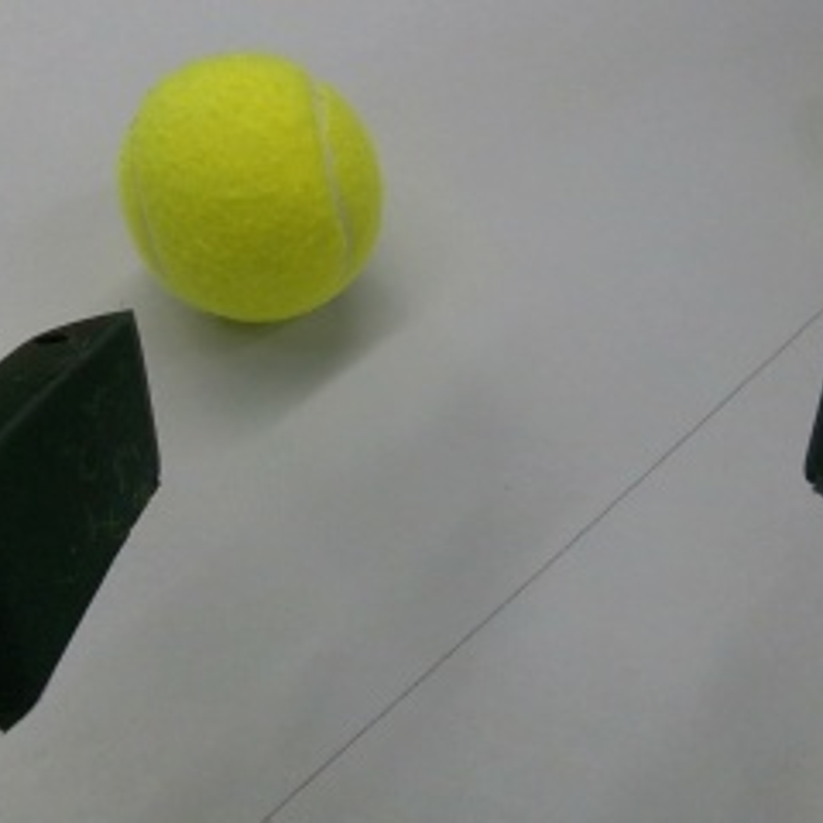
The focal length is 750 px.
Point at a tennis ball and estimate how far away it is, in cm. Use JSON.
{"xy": [245, 162], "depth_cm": 16.1}
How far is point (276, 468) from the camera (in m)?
0.190
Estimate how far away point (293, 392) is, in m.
0.202
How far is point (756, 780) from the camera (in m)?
0.164
